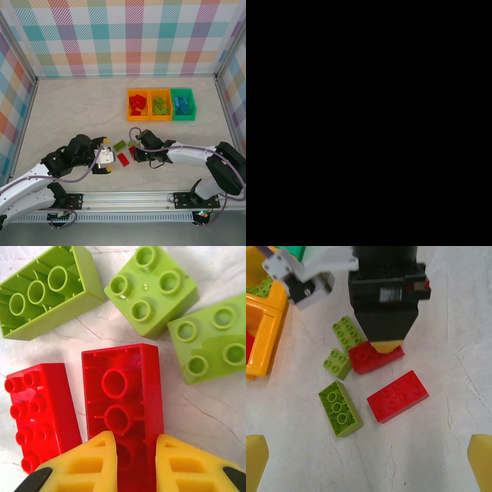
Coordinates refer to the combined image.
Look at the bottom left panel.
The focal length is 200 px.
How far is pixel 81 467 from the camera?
7.2 cm

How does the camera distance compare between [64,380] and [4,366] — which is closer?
[64,380]

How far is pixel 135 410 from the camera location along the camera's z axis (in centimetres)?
8.8

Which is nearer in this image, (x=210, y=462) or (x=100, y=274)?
(x=210, y=462)

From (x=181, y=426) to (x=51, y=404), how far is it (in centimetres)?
7.3

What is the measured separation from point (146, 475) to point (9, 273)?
16.4cm

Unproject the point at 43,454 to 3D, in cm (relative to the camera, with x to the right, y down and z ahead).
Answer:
(-4.7, 5.1, 12.0)

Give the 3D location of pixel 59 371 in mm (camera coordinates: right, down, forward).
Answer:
(-40, 2, 128)

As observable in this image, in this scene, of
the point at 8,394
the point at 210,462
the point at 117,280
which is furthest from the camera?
the point at 8,394

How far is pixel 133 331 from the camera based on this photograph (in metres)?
0.112

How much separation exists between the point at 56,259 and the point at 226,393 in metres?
0.113

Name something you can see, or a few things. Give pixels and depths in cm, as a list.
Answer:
- upside-down red lego [123, 400]: 9.1 cm

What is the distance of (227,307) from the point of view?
8.0 centimetres

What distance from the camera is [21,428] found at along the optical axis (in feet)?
0.408

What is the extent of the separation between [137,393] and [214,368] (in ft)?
0.119

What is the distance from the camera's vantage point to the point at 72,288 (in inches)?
4.27

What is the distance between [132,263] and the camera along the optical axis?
0.091 metres

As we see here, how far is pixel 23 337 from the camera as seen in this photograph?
130 mm
